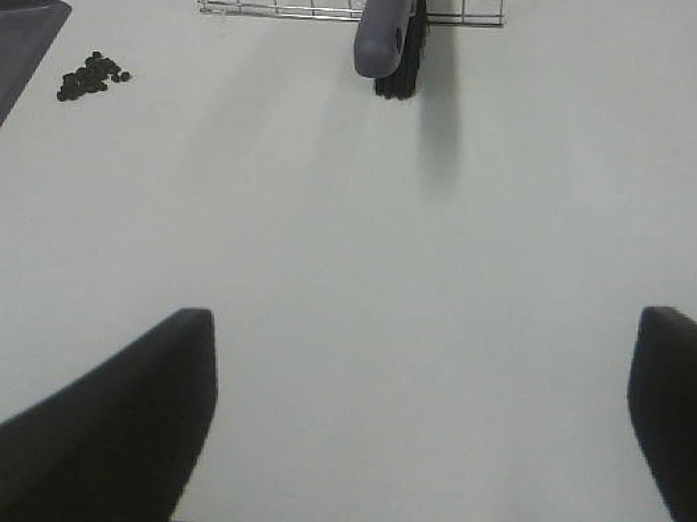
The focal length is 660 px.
In the wrist view, how should the gripper be shifted to sit in line with the brush at (392,27) in millimetres? Return JSON. Count right and up as positive.
Answer:
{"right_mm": -13, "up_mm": 17}
how far do the fingers have to go forward to get to the brush at (392,27)
Use millimetres. Return JSON.
Answer:
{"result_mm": 308}
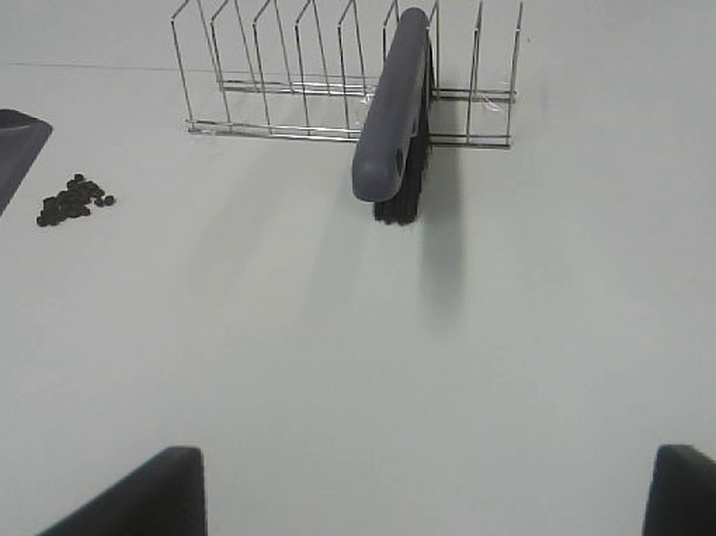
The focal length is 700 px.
In the wrist view, how should the gripper be shifted to sit in line with the brush at (392,148) in millimetres? Return JSON. Count right and up as positive.
Answer:
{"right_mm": -13, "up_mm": 16}
how far do the fingers have to go forward to get to the brush at (392,148)
Use millimetres. Return JSON.
Answer:
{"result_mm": 309}
